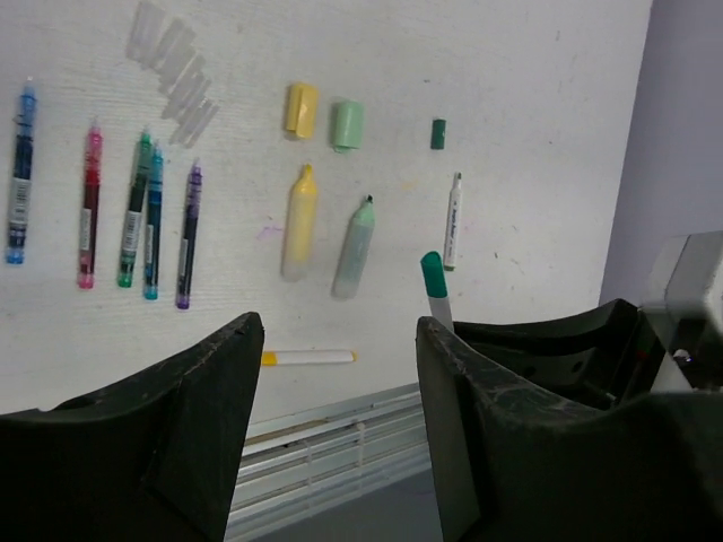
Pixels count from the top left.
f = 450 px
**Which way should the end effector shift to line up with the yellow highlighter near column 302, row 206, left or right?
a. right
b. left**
b

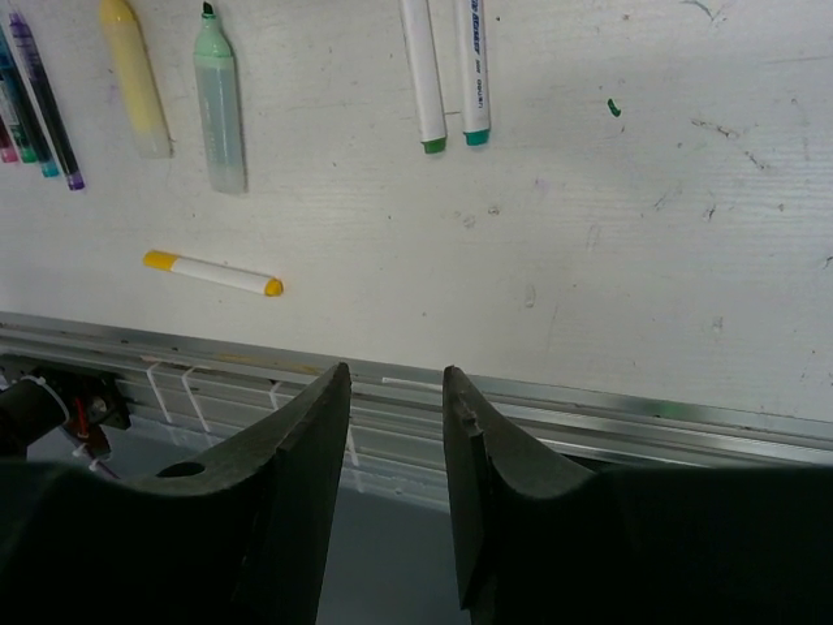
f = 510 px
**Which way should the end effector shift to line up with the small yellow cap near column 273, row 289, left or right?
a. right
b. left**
b

